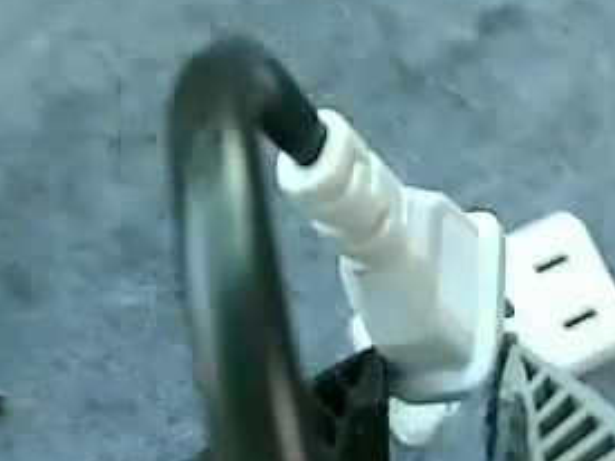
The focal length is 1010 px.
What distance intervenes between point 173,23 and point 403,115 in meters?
0.05

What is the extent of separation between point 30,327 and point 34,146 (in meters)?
0.04

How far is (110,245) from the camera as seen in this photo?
0.21m

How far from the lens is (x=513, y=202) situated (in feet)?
0.66

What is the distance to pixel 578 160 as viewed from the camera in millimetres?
203

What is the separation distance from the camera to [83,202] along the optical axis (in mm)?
211

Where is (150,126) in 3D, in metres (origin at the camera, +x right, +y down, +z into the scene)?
(-0.032, -0.021, 0.213)

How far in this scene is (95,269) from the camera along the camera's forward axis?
208 mm

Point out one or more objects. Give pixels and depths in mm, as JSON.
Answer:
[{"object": "white two-prong plug", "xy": [408, 269], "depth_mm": 118}, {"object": "outlet socket", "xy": [571, 292], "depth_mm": 192}]

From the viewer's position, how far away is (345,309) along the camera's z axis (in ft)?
0.66

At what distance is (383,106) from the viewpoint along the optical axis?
0.21 m

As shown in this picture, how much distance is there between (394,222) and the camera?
114mm

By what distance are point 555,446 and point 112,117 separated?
0.436 ft

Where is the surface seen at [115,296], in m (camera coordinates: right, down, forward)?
(-0.038, 0.013, 0.207)

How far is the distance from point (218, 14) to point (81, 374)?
78 mm
